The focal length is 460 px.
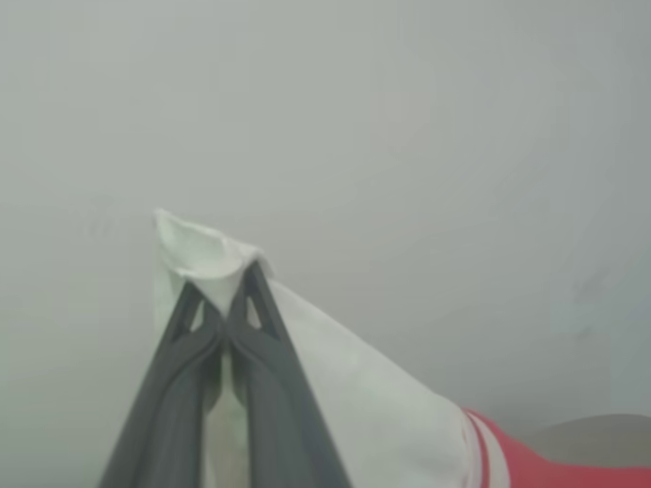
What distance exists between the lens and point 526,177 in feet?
2.09

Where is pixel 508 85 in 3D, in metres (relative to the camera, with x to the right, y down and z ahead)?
(0.215, -0.190, 0.583)

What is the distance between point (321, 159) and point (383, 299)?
0.672 feet

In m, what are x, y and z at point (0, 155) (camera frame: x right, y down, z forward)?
(-0.306, -0.084, 0.389)

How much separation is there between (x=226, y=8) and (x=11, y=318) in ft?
1.27

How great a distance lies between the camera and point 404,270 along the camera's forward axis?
0.61 metres

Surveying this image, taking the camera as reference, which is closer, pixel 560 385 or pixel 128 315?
pixel 128 315

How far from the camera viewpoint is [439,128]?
565 millimetres

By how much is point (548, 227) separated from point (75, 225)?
0.60m

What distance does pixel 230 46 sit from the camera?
0.44 metres

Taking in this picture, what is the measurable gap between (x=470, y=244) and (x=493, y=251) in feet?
0.13

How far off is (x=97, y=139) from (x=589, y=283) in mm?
709

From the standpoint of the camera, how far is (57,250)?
0.44m

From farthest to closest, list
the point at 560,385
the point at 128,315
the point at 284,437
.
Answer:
the point at 560,385
the point at 128,315
the point at 284,437

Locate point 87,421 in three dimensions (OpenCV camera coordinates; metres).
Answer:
(-0.280, 0.212, 0.508)

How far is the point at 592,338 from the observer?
2.591ft

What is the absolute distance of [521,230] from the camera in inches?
26.09

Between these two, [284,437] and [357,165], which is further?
[357,165]

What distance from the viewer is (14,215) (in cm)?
41.0

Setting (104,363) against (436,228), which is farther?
(436,228)

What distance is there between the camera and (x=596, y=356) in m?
0.81

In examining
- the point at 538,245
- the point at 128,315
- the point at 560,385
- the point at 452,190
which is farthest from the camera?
the point at 560,385

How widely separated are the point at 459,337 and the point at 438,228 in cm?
17.3
